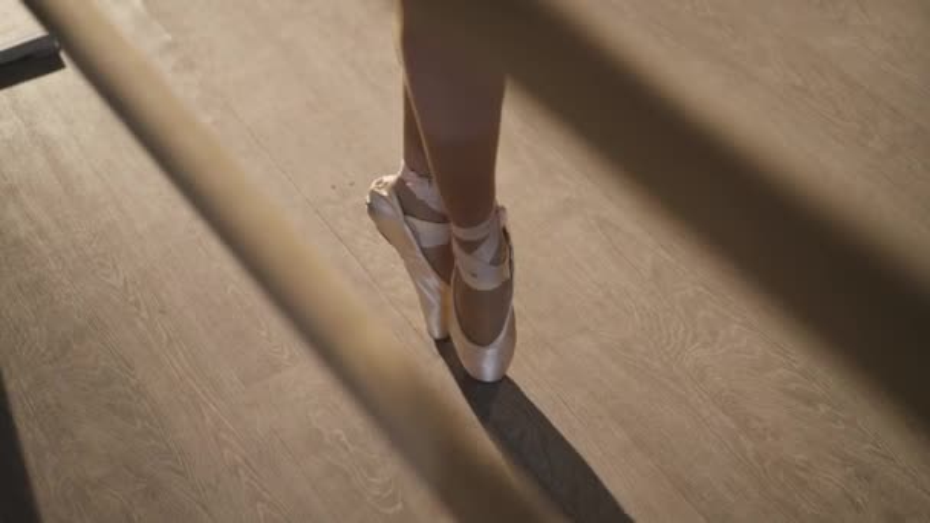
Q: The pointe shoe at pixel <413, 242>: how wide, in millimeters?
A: 63 mm.
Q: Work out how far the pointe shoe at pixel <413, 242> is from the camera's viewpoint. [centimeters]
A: 185 cm.
